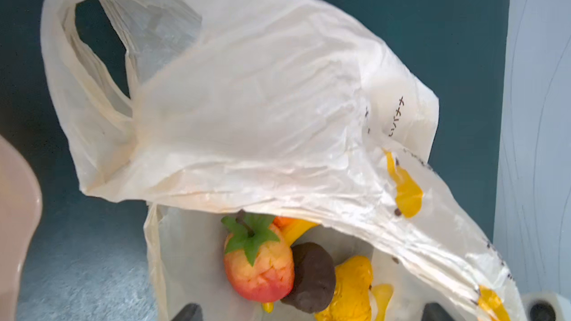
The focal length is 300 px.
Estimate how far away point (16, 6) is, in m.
0.181
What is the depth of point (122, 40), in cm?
20.9
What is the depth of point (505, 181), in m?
0.605
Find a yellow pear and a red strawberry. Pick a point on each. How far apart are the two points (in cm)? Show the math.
Yellow pear: pixel (346, 298), depth ≈ 28.6 cm
Red strawberry: pixel (259, 266), depth ≈ 24.5 cm
Offset in the image plane ≈ 8.6 cm
Depth offset = 28.6 − 24.5 = 4.1 cm
Distance = √(offset in the image plane² + depth offset²) = √(8.6² + 4.1²) = 9.5 cm
